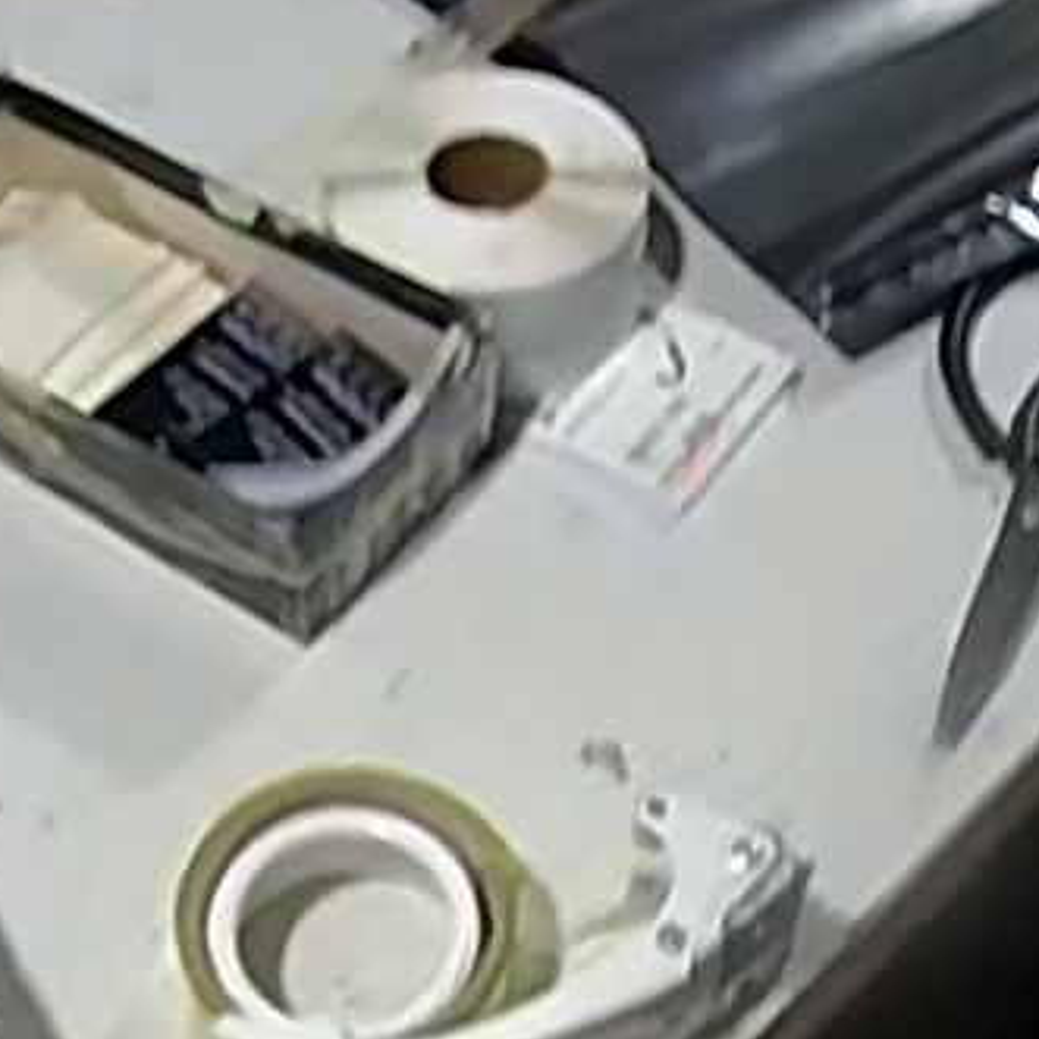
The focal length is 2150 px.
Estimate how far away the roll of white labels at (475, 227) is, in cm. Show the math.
Endpoints: (378, 96), (639, 321)
Actual size ≈ 11.7 cm
Size in pixels = √((639 − 378)² + (321 − 96)²) = 345 px
Depth = focal length × actual size / size in pixels = 2150 × 11.7 / 345 = 72.9 cm
